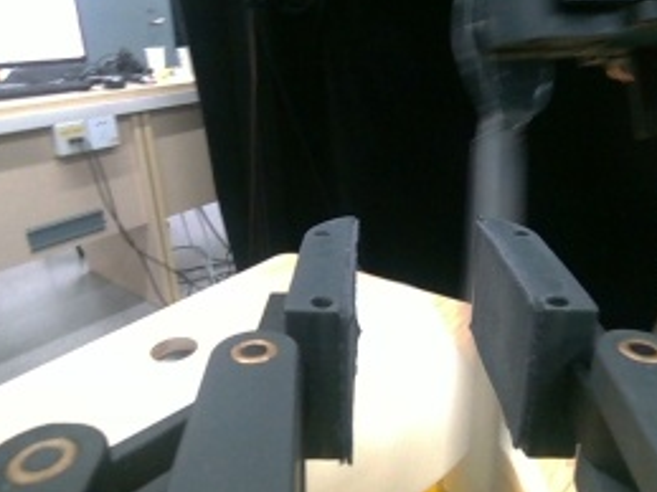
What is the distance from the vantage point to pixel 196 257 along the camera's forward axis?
1.955 meters

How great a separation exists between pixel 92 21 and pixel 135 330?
12.527 feet

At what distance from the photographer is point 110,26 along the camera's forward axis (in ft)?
12.705

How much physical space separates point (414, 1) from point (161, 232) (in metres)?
1.026

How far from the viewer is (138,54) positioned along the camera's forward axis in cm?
195.5

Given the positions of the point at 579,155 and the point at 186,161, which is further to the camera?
the point at 186,161

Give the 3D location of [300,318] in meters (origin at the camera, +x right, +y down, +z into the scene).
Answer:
(-0.004, 0.010, 0.077)

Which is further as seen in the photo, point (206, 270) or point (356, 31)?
point (206, 270)

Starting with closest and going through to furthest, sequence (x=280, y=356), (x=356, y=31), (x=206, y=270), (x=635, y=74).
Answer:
(x=280, y=356) → (x=635, y=74) → (x=356, y=31) → (x=206, y=270)

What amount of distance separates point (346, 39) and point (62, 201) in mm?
878

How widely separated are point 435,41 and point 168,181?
3.015ft

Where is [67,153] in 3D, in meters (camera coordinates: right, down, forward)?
(-0.688, -0.245, 1.486)

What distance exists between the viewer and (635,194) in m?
1.018

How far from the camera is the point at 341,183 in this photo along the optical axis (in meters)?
1.627

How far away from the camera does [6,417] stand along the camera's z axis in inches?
19.47

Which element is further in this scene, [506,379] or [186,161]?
[186,161]

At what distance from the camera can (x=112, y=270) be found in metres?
1.993

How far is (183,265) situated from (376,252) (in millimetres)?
714

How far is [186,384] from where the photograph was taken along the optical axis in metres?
0.519

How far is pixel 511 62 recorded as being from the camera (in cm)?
16.2

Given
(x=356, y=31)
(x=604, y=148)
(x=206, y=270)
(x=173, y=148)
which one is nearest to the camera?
(x=604, y=148)

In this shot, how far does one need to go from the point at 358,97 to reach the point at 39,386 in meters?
1.148

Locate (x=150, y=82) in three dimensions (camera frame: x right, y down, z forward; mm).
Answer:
(-550, -510, 1733)
